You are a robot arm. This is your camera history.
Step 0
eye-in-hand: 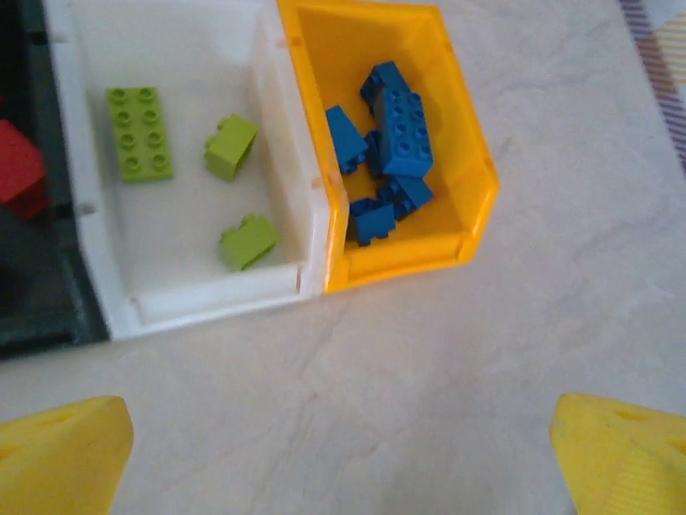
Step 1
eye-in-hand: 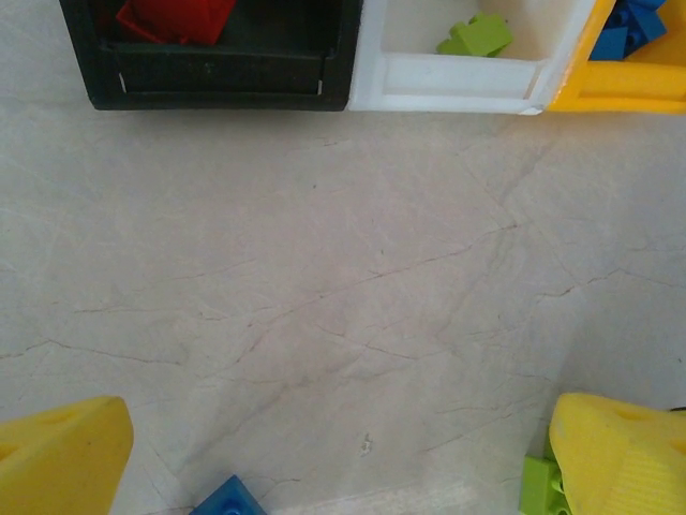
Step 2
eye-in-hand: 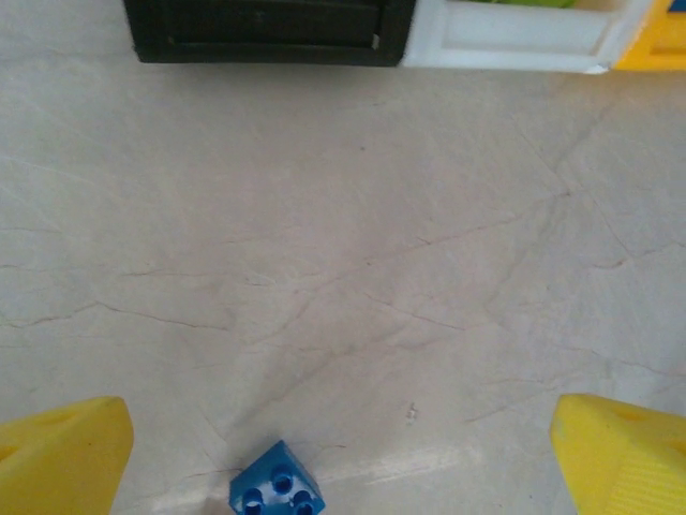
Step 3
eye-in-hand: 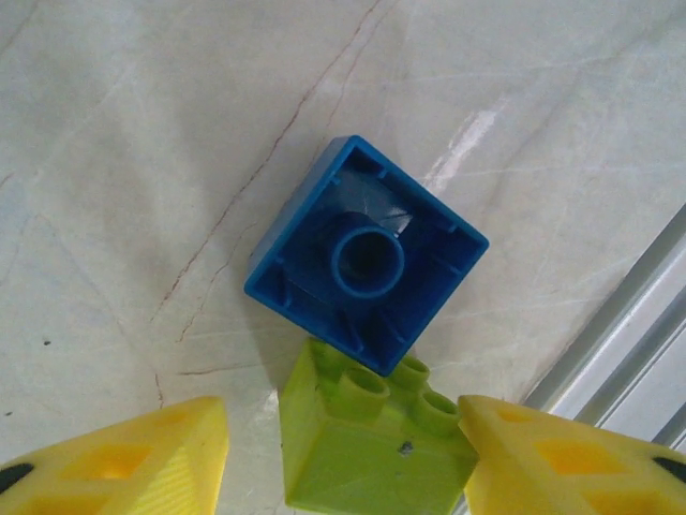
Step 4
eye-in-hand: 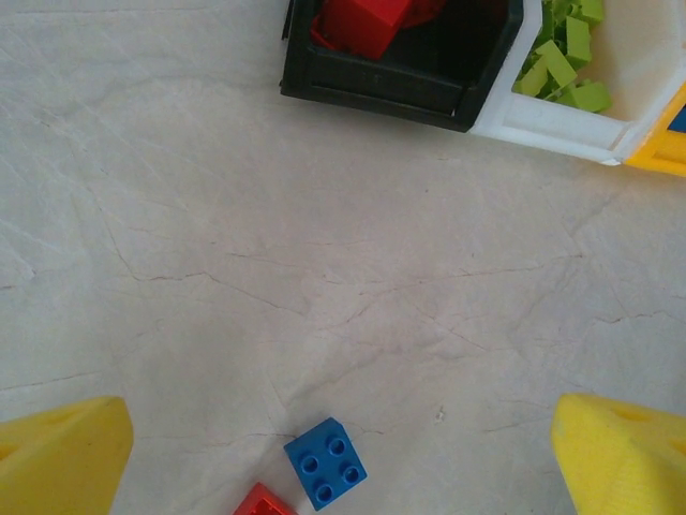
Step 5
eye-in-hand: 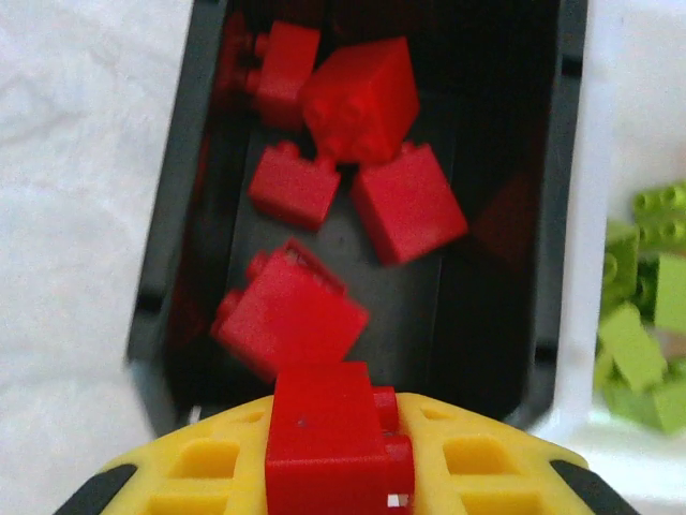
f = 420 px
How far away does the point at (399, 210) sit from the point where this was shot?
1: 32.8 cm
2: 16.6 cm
2

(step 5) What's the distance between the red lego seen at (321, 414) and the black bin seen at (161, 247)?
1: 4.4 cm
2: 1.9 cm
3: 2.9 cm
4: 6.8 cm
4

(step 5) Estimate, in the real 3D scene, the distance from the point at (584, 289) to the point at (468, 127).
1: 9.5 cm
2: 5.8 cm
1

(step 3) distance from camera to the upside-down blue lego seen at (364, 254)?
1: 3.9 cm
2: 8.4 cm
2

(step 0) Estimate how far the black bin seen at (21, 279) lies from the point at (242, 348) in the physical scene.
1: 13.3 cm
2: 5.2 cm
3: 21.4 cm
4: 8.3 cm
1

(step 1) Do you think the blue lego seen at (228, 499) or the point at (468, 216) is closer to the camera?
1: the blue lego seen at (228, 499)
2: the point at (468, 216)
1

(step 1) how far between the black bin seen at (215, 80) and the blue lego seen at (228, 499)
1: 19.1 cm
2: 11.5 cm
1

